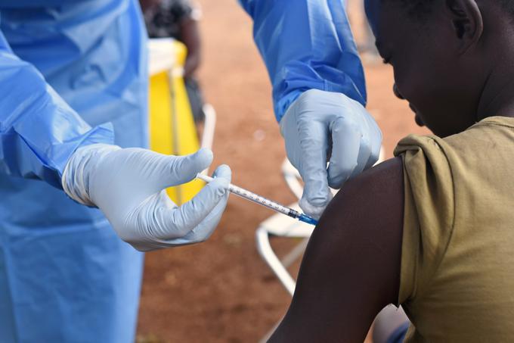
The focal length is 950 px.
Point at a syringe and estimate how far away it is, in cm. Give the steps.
Position in the image: (263, 201)
Edges: (196, 175), (316, 223)
Apparent size = sqrt((316 - 196)^2 + (223 - 175)^2) = 129 px
Actual size ≈ 13.3 cm
Depth = focal length * actual size / apparent size = 950 * 13.3 / 129 = 97.9 cm
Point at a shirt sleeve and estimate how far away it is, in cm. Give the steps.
Position in the image: (425, 212)
Edges: (419, 295), (429, 136)
Apparent size = sqrt((429 - 419)^2 + (295 - 136)^2) = 159 px
Actual size ≈ 13.8 cm
Depth = focal length * actual size / apparent size = 950 * 13.8 / 159 = 82.5 cm
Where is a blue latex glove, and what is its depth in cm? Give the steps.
Position in the image: (147, 194)
Edges: (63, 173), (222, 212)
Apparent size = sqrt((222 - 63)^2 + (212 - 173)^2) = 164 px
Actual size ≈ 16.7 cm
Depth = focal length * actual size / apparent size = 950 * 16.7 / 164 = 96.7 cm
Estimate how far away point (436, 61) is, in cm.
95.8
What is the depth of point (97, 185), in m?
1.001
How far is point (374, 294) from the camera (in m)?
0.860
